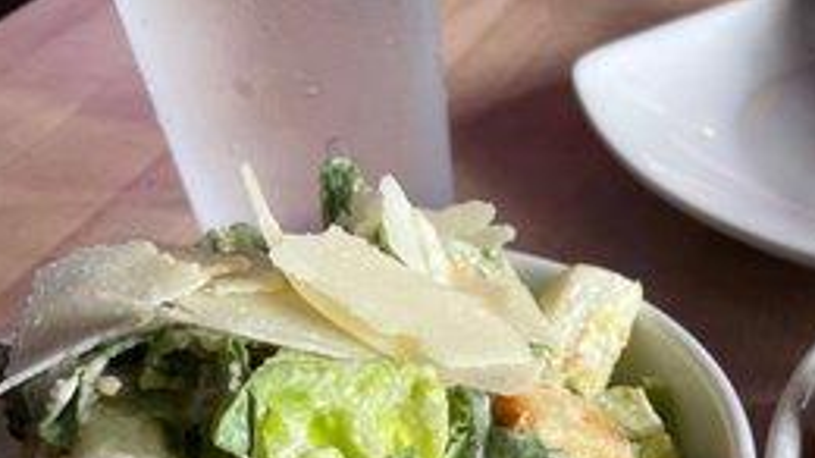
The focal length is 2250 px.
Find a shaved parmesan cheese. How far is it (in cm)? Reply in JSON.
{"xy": [405, 312], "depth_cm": 40.0}
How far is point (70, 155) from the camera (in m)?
0.613
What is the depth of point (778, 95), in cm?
63.7
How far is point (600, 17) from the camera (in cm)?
71.1
